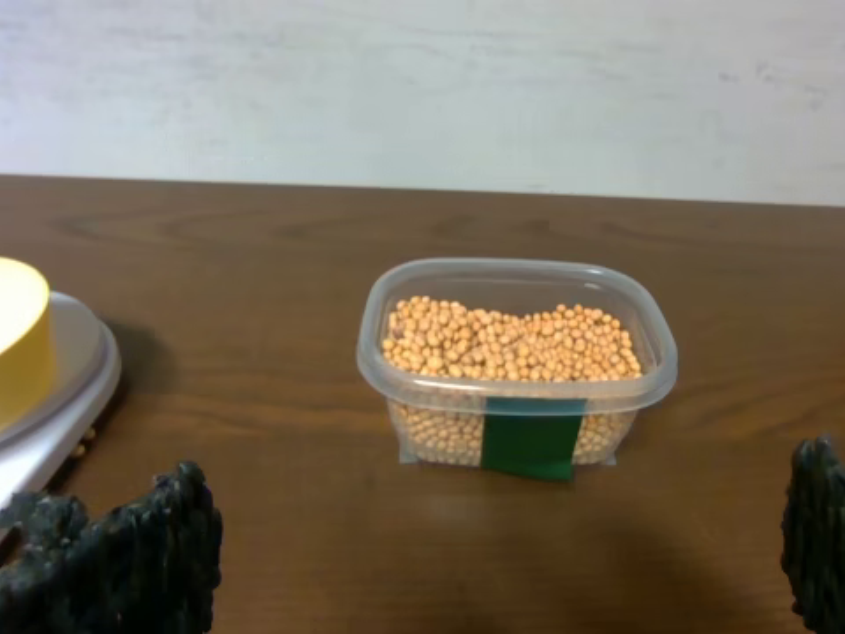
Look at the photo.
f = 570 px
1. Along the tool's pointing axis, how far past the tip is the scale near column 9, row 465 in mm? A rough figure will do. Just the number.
137
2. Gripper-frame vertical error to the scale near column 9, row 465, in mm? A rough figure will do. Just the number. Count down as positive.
104
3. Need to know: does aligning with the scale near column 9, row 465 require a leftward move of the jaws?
Yes.
